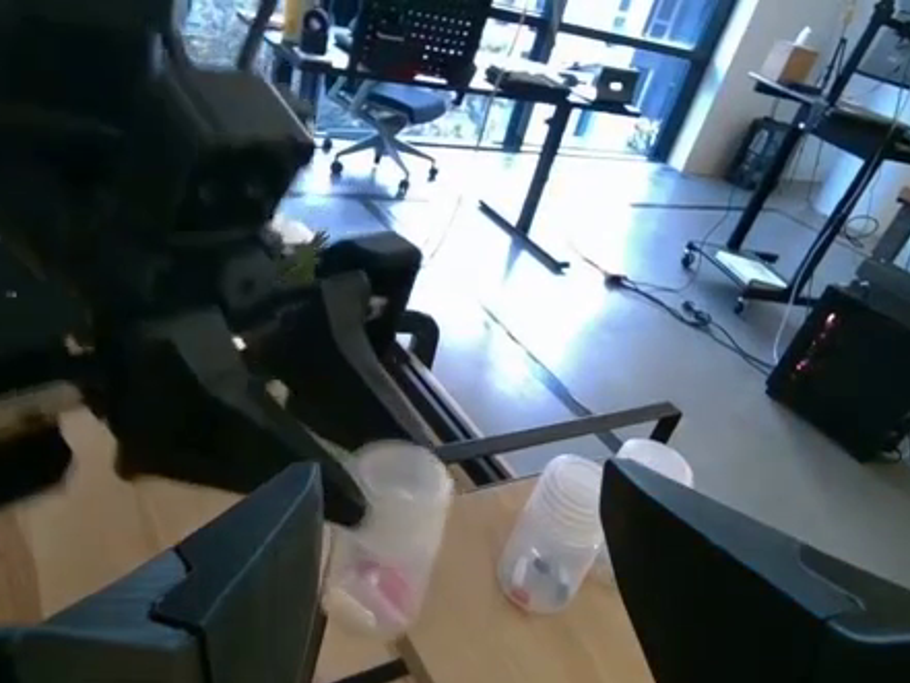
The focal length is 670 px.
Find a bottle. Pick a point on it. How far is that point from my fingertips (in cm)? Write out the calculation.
Where the fingertips would meet: at (474, 486), depth ≈ 10.9 cm
Bottle: at (554, 543), depth ≈ 25.5 cm
Ahead = object depth − fingertip depth = 25.5 − 10.9 = 14.6 cm
Right of the fingertips ≈ 4.5 cm
Down from the fingertips ≈ 4.7 cm
Straight-line distance = √(ahead² + right² + down²) = √(14.6² + 4.5² + 4.7²) = 16.0 cm
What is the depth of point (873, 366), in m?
2.408
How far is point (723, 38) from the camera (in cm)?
484.8
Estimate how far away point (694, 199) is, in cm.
501.2
